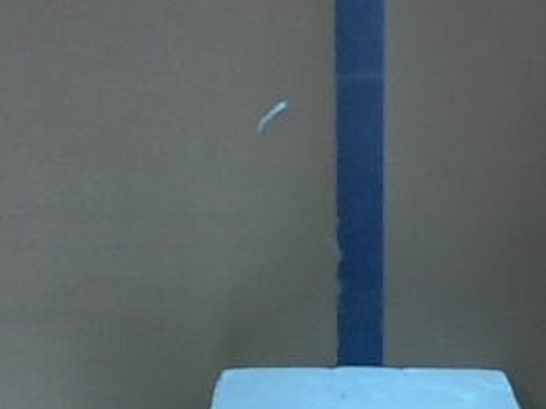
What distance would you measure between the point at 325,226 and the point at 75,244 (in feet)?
0.172

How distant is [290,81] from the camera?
0.198m

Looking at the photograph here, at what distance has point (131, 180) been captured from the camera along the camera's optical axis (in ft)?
0.667

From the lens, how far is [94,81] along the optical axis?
20.1 centimetres

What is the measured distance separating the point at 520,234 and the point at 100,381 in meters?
0.095

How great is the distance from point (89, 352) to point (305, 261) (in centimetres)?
5.0

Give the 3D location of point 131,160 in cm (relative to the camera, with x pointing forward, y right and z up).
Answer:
(20.3, -2.9, 0.9)

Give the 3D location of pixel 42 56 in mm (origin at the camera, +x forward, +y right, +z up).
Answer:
(201, -45, 29)

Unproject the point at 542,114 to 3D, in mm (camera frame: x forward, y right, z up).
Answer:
(195, 55, 19)

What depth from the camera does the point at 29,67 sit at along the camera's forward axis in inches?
7.94

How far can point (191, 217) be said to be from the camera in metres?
0.203

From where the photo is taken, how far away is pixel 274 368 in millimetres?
205

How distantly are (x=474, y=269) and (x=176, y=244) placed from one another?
0.206 ft

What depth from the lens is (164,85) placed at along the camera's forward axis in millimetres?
200

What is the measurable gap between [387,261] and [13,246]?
0.078 metres

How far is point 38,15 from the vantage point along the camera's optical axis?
0.200m

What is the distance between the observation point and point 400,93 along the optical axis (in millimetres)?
197

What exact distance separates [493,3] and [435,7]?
0.46 inches
